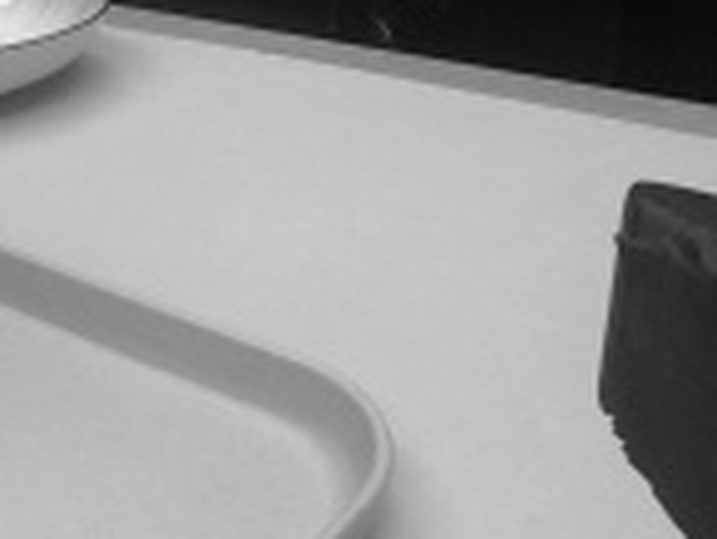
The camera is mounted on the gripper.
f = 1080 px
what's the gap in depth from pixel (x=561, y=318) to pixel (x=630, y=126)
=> ~129 millimetres
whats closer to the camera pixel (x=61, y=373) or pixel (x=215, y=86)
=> Pixel (x=61, y=373)
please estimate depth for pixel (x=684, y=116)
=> ~480 millimetres
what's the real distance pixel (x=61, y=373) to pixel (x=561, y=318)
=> ~122 millimetres
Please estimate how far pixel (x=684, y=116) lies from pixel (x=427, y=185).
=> ~176 millimetres
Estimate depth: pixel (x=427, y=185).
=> ~350 millimetres
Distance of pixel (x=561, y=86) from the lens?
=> ~513 millimetres
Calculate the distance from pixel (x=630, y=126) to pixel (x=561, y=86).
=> ~112 millimetres
